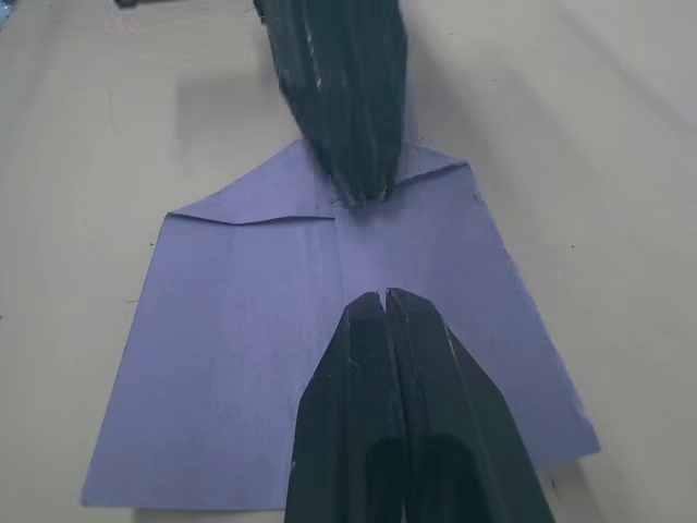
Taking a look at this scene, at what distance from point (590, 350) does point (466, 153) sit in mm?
68

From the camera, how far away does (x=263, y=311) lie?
105 mm

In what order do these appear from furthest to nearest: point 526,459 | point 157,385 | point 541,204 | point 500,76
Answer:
point 500,76 → point 541,204 → point 157,385 → point 526,459

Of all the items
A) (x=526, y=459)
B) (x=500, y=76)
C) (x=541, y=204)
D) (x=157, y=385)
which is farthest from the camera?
(x=500, y=76)

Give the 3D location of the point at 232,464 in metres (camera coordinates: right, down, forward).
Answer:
(-0.023, 0.040, 0.083)

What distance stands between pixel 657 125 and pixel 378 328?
0.133 metres

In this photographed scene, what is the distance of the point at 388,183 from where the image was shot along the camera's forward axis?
0.376 feet

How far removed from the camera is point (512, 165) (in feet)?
0.427

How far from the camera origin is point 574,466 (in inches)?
3.23

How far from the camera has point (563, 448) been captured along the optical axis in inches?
3.25

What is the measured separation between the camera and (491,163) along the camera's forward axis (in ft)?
0.428

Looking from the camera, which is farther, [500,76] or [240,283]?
[500,76]

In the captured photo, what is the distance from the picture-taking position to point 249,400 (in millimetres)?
92

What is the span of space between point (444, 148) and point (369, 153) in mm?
35

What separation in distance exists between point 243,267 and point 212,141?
2.06 inches

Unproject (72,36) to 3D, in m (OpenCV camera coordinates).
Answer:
(-0.115, -0.093, 0.175)

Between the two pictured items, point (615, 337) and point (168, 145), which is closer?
point (615, 337)

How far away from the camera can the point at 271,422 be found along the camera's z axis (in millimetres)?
89

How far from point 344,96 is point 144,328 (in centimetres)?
7.5

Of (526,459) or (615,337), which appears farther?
(615,337)

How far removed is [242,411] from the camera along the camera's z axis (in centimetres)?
9.0

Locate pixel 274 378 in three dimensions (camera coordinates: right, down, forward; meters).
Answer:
(-0.016, 0.027, 0.095)

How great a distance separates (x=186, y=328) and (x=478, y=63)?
140 mm
